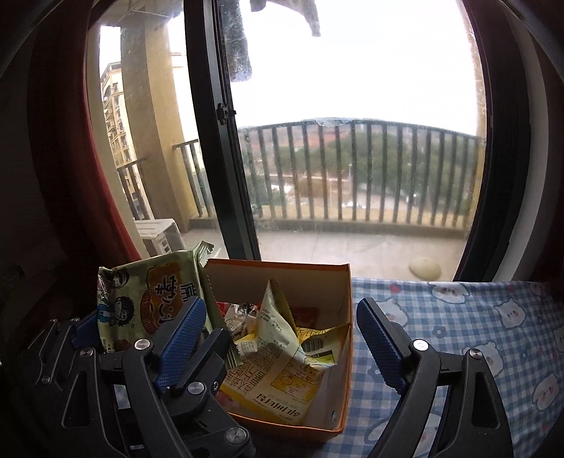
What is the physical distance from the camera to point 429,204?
0.493 m

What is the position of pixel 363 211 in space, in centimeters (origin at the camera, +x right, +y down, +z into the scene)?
(22.9, -8.3, 57.2)

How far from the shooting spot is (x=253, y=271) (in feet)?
1.152

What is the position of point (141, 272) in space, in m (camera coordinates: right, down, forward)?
(-0.096, 0.021, 0.127)

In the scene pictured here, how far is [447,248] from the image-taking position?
1.757 feet

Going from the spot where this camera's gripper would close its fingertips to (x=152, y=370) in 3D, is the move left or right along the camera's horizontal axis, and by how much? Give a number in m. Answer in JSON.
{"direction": "left", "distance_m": 0.047}

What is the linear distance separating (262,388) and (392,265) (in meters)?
0.588

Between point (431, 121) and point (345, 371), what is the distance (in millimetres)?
557

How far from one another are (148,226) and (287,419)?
1.733 meters

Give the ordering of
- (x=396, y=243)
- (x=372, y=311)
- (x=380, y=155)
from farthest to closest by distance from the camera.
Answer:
(x=396, y=243) > (x=380, y=155) > (x=372, y=311)

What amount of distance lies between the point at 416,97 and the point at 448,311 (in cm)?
48.2

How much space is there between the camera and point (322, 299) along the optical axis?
0.353 metres

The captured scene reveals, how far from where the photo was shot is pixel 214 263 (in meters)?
0.367

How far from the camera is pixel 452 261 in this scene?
54.8 cm

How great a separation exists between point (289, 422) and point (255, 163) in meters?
0.587

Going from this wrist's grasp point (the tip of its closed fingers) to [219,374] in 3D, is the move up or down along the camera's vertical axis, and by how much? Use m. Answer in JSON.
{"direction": "down", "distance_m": 0.026}

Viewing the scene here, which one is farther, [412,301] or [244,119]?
[244,119]

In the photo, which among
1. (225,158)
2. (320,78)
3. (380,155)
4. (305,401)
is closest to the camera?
(305,401)

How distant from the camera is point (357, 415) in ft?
0.676

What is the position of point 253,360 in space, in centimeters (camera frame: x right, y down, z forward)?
(-2.7, 11.9, 19.4)

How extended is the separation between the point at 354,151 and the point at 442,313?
1.389 ft

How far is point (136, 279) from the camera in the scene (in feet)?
0.411

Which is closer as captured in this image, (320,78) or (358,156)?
(320,78)

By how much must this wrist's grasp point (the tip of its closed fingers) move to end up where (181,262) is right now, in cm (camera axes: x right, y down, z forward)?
(-6.7, -2.2, 0.3)

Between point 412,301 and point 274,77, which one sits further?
point 274,77

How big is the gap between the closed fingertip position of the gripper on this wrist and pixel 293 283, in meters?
0.219

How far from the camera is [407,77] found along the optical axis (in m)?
0.336
